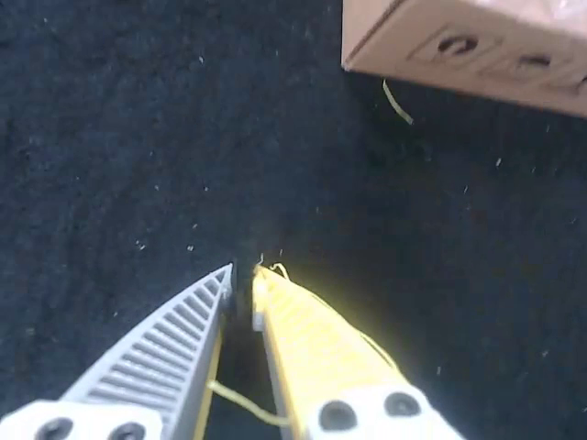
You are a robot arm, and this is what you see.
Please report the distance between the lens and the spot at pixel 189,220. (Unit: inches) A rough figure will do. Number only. 6
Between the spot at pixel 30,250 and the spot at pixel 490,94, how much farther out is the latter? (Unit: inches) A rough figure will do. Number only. 2
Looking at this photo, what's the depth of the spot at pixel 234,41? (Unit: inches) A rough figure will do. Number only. 6
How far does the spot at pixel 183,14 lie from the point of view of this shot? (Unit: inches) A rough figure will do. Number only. 6
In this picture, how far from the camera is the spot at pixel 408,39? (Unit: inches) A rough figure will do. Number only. 6
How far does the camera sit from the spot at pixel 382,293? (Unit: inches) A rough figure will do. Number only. 6
